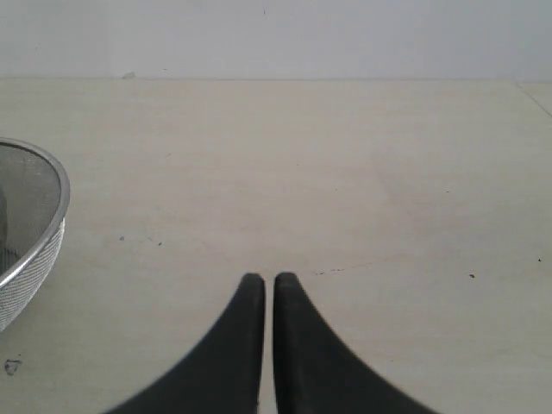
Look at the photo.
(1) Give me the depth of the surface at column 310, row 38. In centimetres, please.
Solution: 62.0 centimetres
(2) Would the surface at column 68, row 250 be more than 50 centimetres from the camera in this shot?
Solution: no
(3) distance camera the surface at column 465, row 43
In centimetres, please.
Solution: 62.0 centimetres
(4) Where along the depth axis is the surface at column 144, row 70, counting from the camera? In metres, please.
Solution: 0.653 metres
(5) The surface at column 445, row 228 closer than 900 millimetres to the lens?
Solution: yes
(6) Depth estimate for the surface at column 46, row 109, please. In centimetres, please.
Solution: 57.4 centimetres
